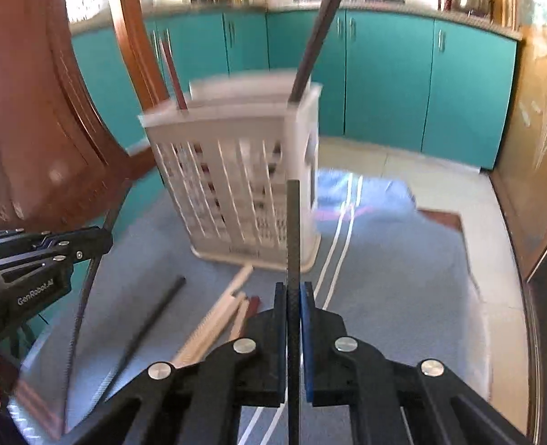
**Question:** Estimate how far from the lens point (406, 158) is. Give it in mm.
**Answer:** approx. 1313 millimetres

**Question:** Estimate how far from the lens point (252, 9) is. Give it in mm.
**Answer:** approx. 1042 millimetres

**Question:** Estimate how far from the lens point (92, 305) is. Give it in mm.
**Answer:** approx. 233 millimetres

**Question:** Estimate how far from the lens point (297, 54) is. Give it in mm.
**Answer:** approx. 1231 millimetres

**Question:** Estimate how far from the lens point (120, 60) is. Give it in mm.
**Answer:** approx. 604 millimetres

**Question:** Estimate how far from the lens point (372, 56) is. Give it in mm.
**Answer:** approx. 1084 millimetres

